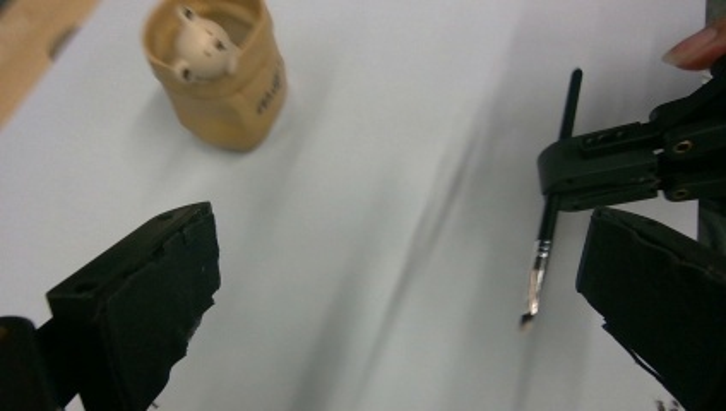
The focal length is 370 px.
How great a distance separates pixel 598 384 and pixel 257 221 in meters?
0.238

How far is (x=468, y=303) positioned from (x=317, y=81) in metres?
0.198

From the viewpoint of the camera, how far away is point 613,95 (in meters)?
0.289

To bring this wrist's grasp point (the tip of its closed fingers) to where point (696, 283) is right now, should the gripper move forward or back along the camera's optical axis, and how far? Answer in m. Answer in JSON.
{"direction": "back", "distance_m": 0.051}

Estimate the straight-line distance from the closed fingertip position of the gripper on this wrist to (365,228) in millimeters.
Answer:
141

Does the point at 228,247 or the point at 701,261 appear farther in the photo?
the point at 228,247

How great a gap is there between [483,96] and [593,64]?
0.099 meters

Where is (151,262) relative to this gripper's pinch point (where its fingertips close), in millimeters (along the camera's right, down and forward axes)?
(-49, 4, -46)

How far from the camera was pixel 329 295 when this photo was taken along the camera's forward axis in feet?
0.781

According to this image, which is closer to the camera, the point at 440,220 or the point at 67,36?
the point at 440,220

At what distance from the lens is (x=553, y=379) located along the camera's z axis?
22.3cm

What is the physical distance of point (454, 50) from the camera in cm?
30.1

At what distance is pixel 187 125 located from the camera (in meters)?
0.251

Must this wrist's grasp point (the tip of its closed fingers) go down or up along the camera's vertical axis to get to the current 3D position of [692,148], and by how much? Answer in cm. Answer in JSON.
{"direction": "up", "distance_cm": 2.8}

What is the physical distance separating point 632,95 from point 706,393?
0.987 feet

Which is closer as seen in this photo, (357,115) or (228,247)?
(228,247)

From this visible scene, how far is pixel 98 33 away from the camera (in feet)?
1.006

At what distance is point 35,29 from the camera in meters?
0.332

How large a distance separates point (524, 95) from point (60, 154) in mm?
352

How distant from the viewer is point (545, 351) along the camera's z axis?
22.8 centimetres

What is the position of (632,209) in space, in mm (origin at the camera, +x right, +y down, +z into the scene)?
(191, 4, 259)

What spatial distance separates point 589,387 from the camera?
0.222 m

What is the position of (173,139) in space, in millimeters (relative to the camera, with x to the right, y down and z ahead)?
(-139, -48, 274)

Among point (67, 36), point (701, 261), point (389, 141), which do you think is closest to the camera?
point (701, 261)

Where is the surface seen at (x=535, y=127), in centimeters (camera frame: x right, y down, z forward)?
(13.2, -5.8, 27.9)

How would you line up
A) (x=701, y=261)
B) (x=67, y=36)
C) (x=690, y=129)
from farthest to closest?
(x=67, y=36) > (x=690, y=129) > (x=701, y=261)
